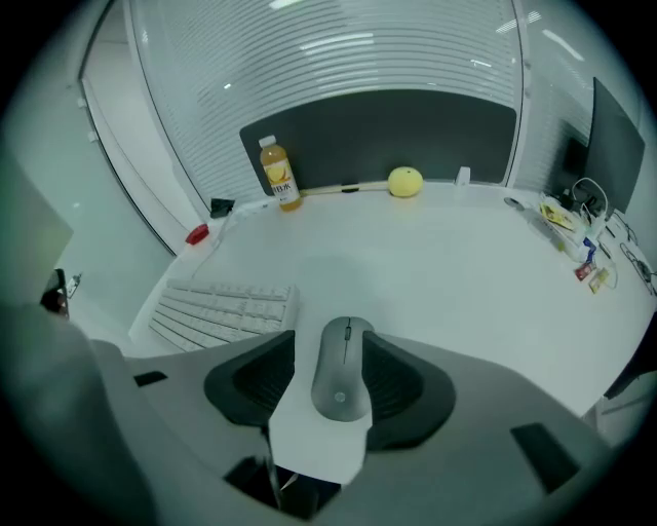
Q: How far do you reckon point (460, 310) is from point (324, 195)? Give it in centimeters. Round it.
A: I'd say 44 centimeters.
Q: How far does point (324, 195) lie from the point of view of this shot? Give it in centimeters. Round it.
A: Roughly 46 centimeters from the viewpoint.
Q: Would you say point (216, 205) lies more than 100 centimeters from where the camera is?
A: no
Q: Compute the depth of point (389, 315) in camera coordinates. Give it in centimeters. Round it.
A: Its depth is about 20 centimeters.
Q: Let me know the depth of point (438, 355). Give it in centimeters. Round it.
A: Somewhere near 5 centimeters.
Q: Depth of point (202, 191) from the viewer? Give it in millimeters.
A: Estimated at 546 millimeters.
